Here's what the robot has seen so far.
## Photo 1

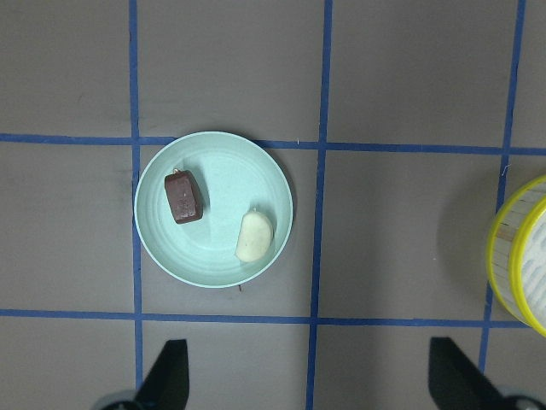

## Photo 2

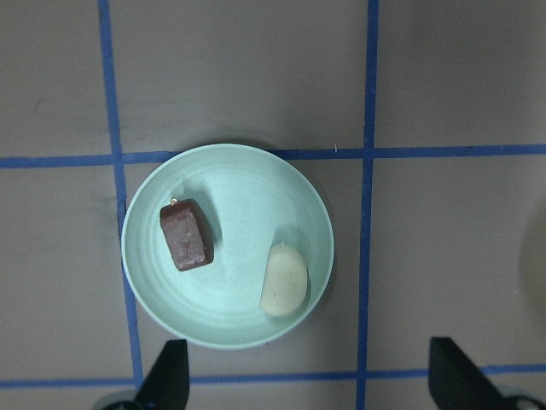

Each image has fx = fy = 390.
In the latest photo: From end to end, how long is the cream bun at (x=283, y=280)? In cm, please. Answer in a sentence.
My estimate is 6.6 centimeters.
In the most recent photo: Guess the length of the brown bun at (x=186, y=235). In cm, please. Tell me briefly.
6.4 centimeters or so.
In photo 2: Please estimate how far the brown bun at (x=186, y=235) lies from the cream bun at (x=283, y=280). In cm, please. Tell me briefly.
Roughly 9.7 centimeters in a straight line.
